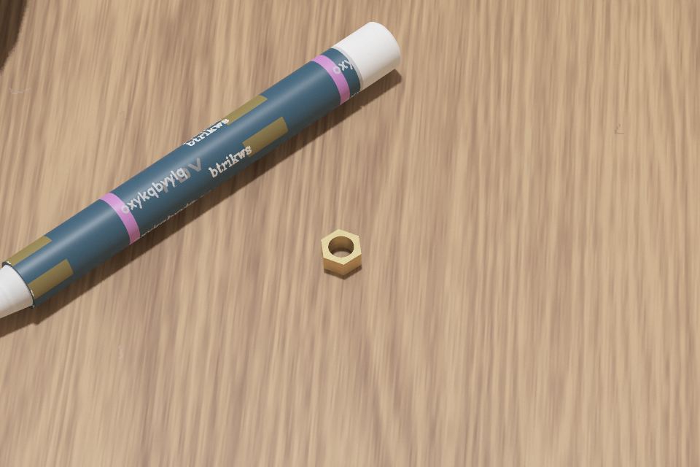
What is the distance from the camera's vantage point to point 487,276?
73.4cm

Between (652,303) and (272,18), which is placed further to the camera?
(272,18)

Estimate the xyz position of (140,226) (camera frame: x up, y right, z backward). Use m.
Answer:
(0.002, -0.053, -0.732)

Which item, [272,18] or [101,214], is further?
[272,18]

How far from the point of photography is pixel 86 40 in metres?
0.779

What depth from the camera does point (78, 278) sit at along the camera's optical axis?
28.68 inches

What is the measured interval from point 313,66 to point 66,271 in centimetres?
8.8

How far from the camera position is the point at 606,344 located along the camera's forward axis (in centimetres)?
72.3

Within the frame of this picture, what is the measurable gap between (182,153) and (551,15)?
114 mm

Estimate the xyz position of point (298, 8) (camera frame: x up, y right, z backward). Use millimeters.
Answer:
(61, -14, -785)

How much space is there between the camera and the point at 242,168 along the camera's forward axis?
748 mm

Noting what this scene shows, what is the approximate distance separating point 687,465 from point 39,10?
0.219m

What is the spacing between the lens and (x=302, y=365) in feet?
2.359

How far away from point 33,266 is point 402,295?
9.3 cm

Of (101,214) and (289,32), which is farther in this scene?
(289,32)

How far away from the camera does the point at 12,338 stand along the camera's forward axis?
0.724 m

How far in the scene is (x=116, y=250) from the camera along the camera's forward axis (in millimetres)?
731
